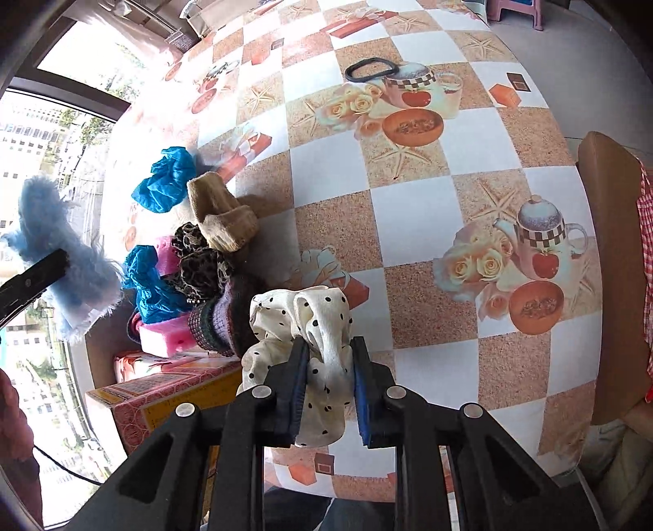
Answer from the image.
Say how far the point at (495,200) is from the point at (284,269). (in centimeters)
approximately 18.2 centimeters
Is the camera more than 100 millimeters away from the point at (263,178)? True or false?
true
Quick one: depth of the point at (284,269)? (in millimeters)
approximately 214 millimeters
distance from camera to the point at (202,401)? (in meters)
approximately 0.154 meters
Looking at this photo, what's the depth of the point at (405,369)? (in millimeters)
approximately 179 millimeters
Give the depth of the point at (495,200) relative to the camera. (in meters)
approximately 0.154 meters
